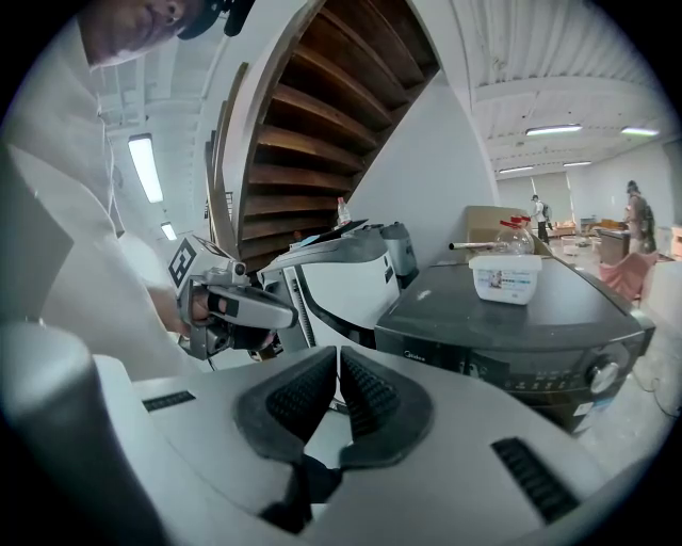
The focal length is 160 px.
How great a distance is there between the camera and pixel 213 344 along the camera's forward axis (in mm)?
161

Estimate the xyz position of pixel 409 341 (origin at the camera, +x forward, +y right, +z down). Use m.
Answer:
(0.307, 0.144, 0.149)

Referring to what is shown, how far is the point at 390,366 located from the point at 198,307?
20.6 cm

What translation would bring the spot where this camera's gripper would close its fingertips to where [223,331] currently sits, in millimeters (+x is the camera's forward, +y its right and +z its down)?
(67, -145, 25)

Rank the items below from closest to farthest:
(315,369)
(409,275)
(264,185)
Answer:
(315,369) < (264,185) < (409,275)

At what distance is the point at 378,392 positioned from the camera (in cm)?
6.6

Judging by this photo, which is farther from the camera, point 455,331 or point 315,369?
point 455,331

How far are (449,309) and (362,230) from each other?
494 mm

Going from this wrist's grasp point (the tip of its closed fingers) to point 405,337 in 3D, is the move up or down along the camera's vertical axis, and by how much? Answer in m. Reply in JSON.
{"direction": "down", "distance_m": 0.088}

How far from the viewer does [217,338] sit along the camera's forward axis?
6.49 inches

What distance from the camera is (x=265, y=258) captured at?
5.408ft

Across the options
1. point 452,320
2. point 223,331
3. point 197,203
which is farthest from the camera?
point 197,203

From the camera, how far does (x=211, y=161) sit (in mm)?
1059

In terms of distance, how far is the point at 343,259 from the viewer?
23.36 inches

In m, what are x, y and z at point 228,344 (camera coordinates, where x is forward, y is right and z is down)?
(0.183, -0.154, 0.101)

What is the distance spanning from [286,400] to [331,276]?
0.55 meters

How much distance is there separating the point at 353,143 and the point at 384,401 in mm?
1716

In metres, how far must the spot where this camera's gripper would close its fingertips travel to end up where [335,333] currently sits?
0.58

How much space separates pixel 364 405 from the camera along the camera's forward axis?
75 mm

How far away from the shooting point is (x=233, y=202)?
3.531 ft

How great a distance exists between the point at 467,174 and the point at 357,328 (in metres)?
1.58

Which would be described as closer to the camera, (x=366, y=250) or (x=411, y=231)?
(x=366, y=250)

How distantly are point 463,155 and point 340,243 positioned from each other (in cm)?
147.5

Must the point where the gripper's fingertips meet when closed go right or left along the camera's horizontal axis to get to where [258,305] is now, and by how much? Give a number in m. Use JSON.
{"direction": "left", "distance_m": 0.078}

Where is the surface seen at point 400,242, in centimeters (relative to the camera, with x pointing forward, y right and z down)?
(122.0, 46.5, -22.4)

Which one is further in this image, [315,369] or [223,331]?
[223,331]

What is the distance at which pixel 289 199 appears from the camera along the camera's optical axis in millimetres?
1400
